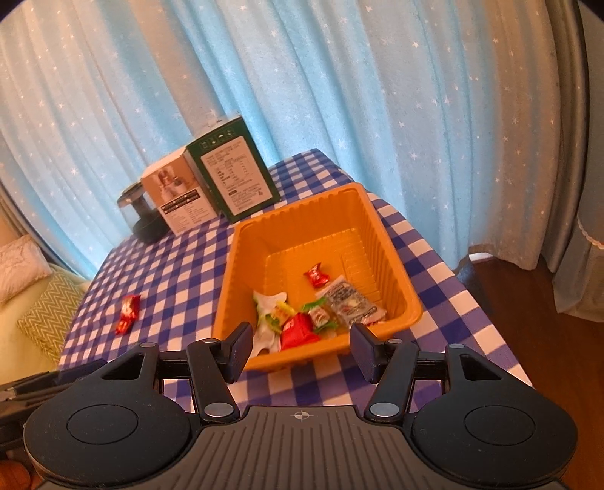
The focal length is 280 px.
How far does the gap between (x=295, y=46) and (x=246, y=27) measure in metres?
0.152

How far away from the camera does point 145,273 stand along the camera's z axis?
1.986ft

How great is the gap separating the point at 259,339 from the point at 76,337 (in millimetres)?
554

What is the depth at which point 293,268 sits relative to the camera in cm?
43.2

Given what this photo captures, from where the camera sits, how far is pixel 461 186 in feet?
2.874

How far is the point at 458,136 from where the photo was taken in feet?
2.466

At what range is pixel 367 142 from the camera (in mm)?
817

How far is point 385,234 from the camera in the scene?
1.031 feet

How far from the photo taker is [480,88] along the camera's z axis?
25.52 inches

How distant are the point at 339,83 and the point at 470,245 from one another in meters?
0.894

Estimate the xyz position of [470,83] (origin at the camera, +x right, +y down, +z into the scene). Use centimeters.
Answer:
(53.6, -55.9, 64.1)

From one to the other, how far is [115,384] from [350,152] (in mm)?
917

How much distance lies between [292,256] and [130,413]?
408 mm

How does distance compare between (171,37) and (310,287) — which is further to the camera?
(171,37)

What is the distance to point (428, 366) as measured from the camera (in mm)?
84

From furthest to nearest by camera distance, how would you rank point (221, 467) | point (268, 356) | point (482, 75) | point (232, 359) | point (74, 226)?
point (74, 226) → point (482, 75) → point (268, 356) → point (232, 359) → point (221, 467)

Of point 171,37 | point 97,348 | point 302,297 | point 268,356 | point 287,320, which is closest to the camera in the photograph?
point 268,356

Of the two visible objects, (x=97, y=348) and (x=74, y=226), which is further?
(x=74, y=226)

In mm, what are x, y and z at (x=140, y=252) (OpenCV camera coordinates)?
(-457, -23, 717)

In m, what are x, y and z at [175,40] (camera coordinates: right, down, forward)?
(-0.343, -0.606, 0.544)

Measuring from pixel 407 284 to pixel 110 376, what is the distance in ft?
0.802

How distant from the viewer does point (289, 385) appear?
291 mm

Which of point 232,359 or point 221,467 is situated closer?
point 221,467
